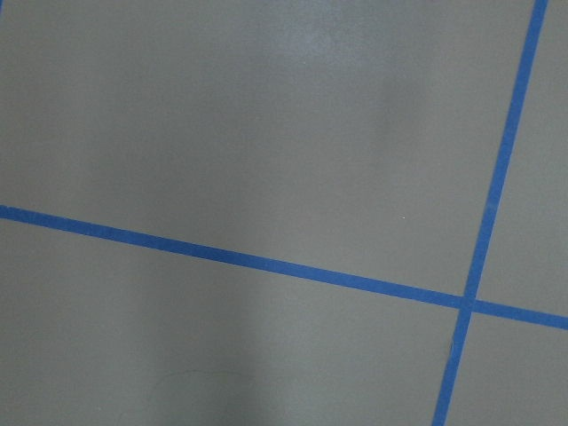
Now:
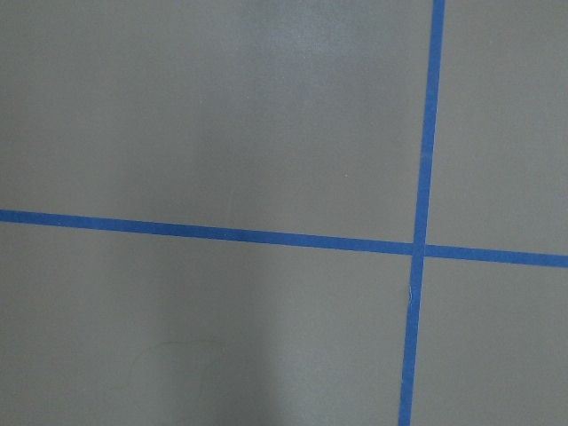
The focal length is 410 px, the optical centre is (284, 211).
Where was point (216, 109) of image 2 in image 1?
[270, 127]
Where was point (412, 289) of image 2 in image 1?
[454, 344]
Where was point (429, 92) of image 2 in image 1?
[506, 138]
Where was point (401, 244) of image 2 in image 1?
[449, 296]
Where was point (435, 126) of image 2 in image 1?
[506, 175]
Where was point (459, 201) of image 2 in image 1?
[518, 259]
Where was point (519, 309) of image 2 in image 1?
[561, 376]
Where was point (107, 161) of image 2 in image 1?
[145, 171]
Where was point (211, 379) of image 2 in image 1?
[233, 411]
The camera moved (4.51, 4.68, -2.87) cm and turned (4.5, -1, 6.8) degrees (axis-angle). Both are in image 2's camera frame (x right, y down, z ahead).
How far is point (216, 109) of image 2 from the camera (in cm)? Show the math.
Same point in image 1: (270, 127)
Lens distortion: small
Without the rotation = (270, 127) rotated by (-4.5, 1, -6.8) degrees = (269, 162)
Shift in x = 269 − 216 = 53 px
Pixels from centre = 269 − 284 = -15 px
Depth = (focal length × move right − pixels from centre × move ahead) ÷ shift = (410 × 4.51 − (-15) × (-2.87)) ÷ 53 = (1849.1 − 43.05) ÷ 53 = 1806.05 ÷ 53 = 34.1 cm
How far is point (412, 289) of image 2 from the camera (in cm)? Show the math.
Same point in image 1: (454, 344)
Lens distortion: small
Without the rotation = (454, 344) rotated by (-4.5, 1, -6.8) degrees = (484, 359)
Shift in x = 484 − 412 = 72 px
Pixels from centre = 484 − 284 = 200 px
Depth = (focal length × move right − pixels from centre × move ahead) ÷ shift = (410 × 4.51 − 200 × (-2.87)) ÷ 72 = (1849.1 − (-574)) ÷ 72 = 2423.1 ÷ 72 = 33.7 cm
